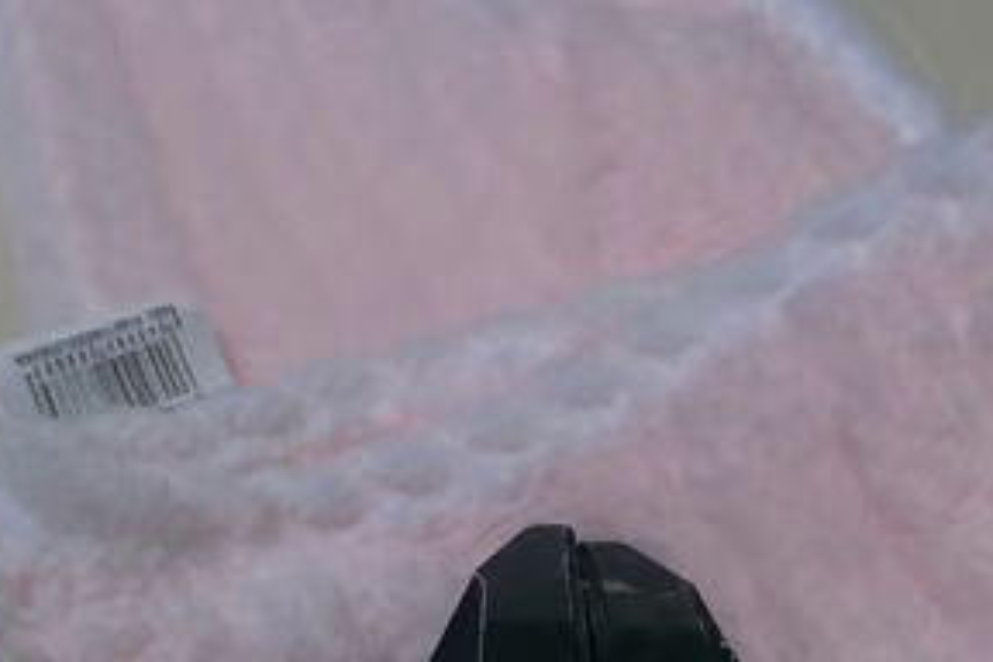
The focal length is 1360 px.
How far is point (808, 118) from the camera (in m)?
0.20
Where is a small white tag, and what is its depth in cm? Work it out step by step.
Pixel: (105, 370)
Opposite edges: (96, 319), (114, 407)
Apparent size = √((114 − 96)² + (407 − 319)²) = 90 px
True size ≈ 1.2 cm
Depth = focal length × true size / apparent size = 1360 × 1.2 / 90 = 18.1 cm
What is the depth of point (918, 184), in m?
0.18
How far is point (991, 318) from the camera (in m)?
0.17
